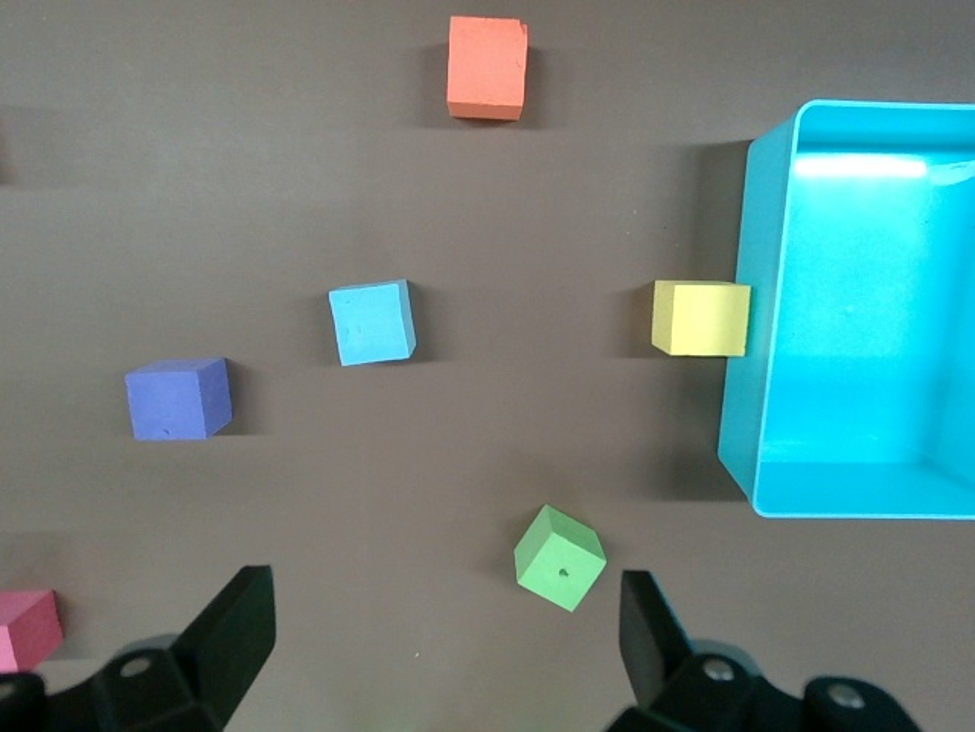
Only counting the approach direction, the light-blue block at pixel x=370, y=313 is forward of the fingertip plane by 33.1 centimeters.
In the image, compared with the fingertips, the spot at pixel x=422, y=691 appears lower.
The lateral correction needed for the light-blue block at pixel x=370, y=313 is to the left.
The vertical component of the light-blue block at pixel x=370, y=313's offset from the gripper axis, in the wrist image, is 6.7 centimeters up.
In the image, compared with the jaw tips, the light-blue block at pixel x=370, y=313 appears higher.
